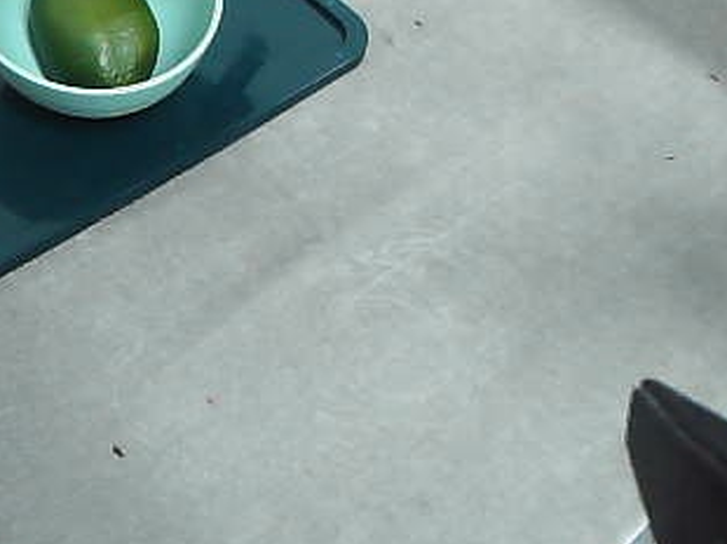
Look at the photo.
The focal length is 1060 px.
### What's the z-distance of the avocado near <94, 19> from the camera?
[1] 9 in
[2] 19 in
[2]

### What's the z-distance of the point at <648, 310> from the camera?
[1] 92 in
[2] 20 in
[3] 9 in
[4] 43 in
[2]

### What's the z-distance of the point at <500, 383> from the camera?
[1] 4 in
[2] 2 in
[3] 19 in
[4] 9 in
[3]

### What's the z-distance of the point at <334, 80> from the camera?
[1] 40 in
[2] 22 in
[2]

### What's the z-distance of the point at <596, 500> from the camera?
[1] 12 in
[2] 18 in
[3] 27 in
[2]

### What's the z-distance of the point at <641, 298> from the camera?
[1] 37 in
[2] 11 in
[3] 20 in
[3]

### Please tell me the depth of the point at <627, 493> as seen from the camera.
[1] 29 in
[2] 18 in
[2]

